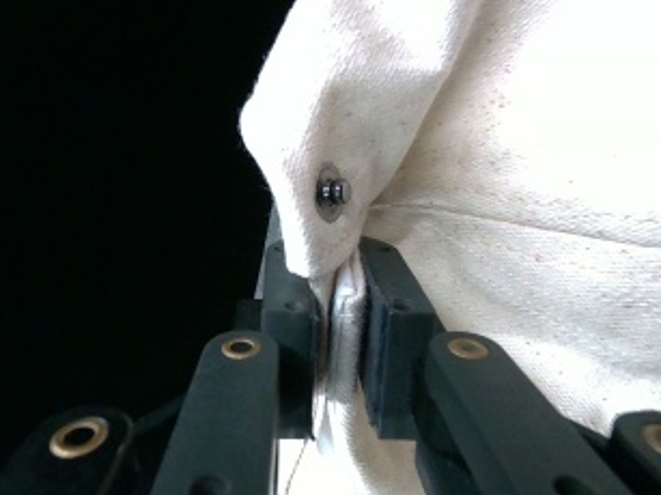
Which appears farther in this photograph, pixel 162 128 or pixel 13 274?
pixel 162 128

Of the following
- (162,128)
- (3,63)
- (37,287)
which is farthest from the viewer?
(162,128)

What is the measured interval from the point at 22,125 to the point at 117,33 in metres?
0.287

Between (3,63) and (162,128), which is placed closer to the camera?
(3,63)

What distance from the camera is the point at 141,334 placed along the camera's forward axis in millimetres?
1114

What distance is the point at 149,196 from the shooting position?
1.078m

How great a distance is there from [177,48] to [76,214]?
1.487ft

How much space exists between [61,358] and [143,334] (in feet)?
0.615

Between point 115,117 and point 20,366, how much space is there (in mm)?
586

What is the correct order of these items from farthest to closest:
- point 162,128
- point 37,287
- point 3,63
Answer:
point 162,128 → point 37,287 → point 3,63

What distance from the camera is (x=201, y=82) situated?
1.123m

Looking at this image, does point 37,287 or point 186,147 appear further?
point 186,147

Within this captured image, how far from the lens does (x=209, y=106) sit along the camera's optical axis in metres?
1.144

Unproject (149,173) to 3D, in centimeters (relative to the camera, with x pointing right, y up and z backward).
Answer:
(-42.9, 17.6, -107.1)

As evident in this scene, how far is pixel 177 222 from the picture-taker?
1128 mm

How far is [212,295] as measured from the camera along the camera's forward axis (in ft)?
3.911

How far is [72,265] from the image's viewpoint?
99.1cm

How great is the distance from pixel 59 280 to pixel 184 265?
0.287 metres

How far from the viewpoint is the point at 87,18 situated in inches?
36.49

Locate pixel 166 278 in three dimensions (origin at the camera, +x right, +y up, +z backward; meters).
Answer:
(-0.408, -0.078, -1.131)

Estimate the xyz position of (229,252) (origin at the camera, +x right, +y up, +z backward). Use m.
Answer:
(-0.264, -0.014, -1.196)

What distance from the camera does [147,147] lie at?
105.9 cm

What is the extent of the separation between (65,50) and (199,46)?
1.014 feet
